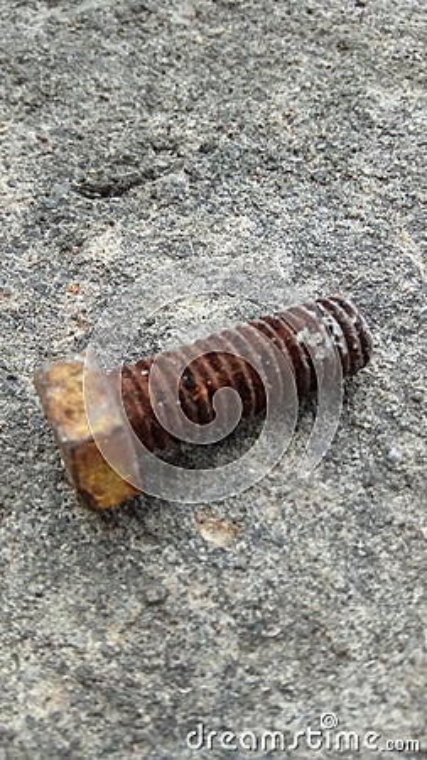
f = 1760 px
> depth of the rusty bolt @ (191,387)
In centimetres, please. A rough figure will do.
I'd say 18 cm.
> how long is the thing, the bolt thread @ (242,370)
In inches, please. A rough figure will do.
I'd put the bolt thread @ (242,370) at 1 in.
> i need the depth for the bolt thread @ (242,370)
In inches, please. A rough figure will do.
Somewhere near 7 in.
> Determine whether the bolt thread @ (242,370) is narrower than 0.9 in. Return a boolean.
true
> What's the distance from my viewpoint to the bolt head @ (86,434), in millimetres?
174 mm.
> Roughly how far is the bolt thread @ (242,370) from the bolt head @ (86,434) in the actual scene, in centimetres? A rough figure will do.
roughly 2 cm
